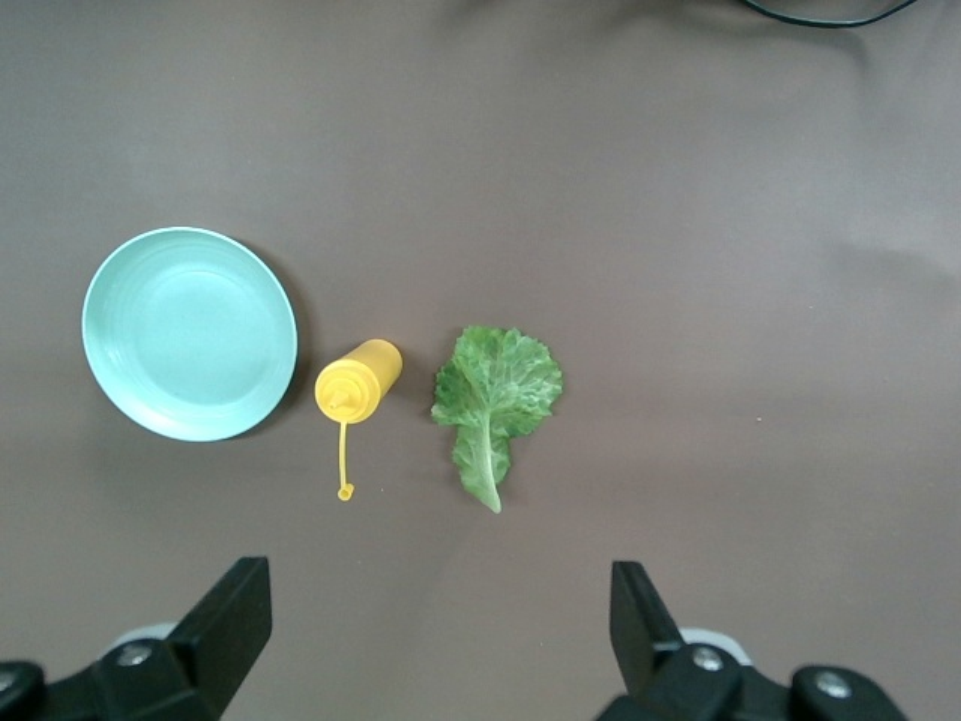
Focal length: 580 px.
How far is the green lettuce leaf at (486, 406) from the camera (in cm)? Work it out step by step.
Actual size ≈ 14.1 cm
Endpoints: (457, 465), (524, 334)
Size in pixels = √((524 - 457)² + (465 - 334)²) = 147 px
Distance = focal length × actual size / size in pixels = 580 × 14.1 / 147 = 55.6 cm
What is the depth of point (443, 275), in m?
0.547
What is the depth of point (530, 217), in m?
0.536
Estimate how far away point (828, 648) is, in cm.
61.3
